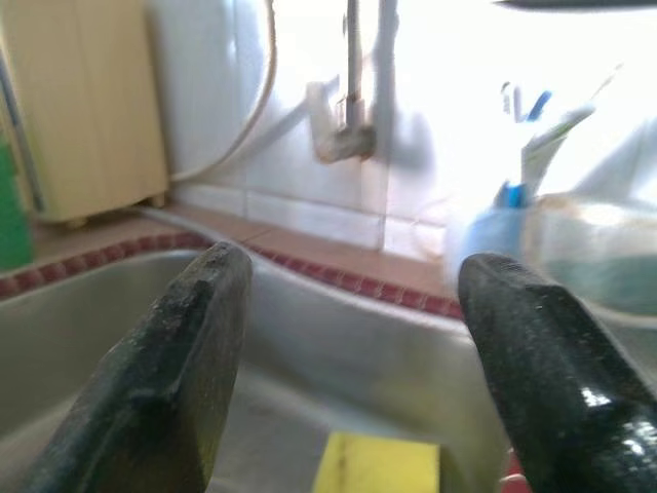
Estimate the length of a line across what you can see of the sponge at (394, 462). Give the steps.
Actual span ≈ 9.6 cm
Endpoints: (320, 462), (438, 462)
Span in pixels = 438 − 320 = 118 px
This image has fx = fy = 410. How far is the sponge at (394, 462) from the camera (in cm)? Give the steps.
Distance = focal length × actual span ÷ span in pixels = 410 × 9.6 ÷ 118 = 33.4 cm
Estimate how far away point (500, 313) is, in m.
0.077
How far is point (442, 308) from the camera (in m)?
0.318
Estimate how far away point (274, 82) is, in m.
0.440
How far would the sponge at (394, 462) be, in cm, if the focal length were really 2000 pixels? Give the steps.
Distance = focal length × actual span ÷ span in pixels = 2000 × 9.6 ÷ 118 = 162.7 cm
